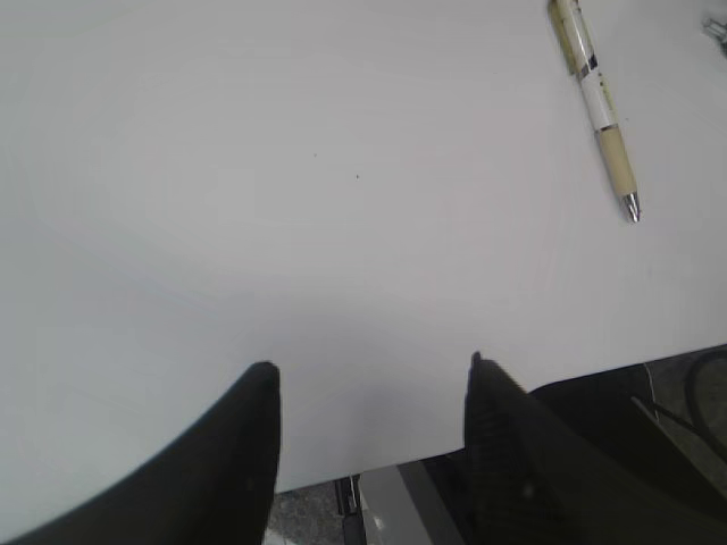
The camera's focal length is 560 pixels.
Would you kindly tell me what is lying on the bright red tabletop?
The tabletop is actually white, not red; a pen is lying on it.
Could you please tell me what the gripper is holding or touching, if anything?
The gripper does not appear to be holding anything.
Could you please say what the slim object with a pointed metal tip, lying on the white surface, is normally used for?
Writing or drawing.
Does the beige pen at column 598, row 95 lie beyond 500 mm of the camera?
no
